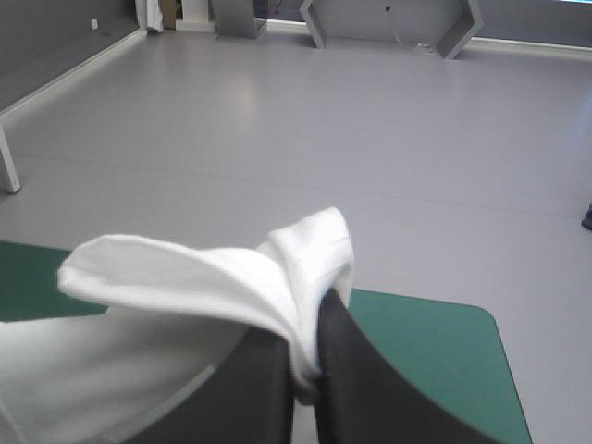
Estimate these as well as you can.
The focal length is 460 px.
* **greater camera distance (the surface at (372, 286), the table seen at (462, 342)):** surface at (372, 286)
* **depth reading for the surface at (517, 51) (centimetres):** 531
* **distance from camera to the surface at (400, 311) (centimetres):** 83
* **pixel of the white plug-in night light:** No white plug-in night light in view.
